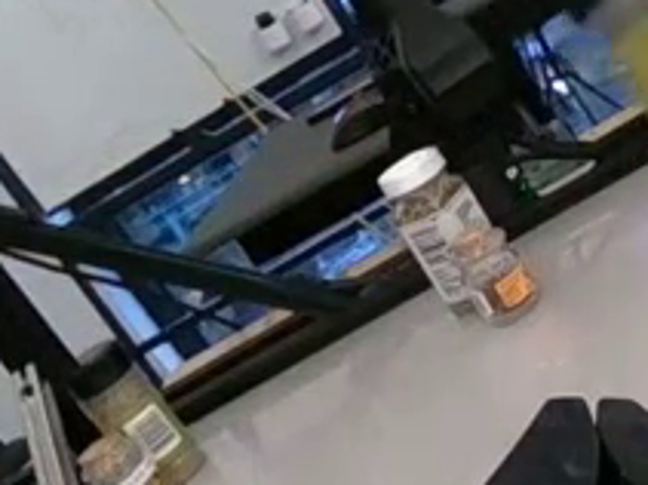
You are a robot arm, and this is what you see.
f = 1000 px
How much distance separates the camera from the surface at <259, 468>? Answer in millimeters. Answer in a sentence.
Relative to the camera, the surface at <259, 468> sits at a depth of 669 millimetres.
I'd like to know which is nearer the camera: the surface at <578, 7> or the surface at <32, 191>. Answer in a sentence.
Of the two, the surface at <578, 7> and the surface at <32, 191>, the one nearest the camera is the surface at <578, 7>.
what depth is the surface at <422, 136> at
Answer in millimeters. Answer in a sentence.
Looking through the camera, the surface at <422, 136> is about 737 millimetres away.
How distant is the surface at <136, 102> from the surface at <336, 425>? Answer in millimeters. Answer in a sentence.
The segment joining the surface at <336, 425> and the surface at <136, 102> has a length of 3063 millimetres.
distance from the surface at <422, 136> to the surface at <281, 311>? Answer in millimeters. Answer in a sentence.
The Euclidean distance from the surface at <422, 136> to the surface at <281, 311> measures 212 millimetres.
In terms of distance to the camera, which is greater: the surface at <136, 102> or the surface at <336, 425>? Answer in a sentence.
From the camera's viewpoint, the farther of the surface at <136, 102> and the surface at <336, 425> is the surface at <136, 102>.
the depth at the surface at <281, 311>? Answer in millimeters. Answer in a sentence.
The surface at <281, 311> has a depth from the camera of 858 millimetres.
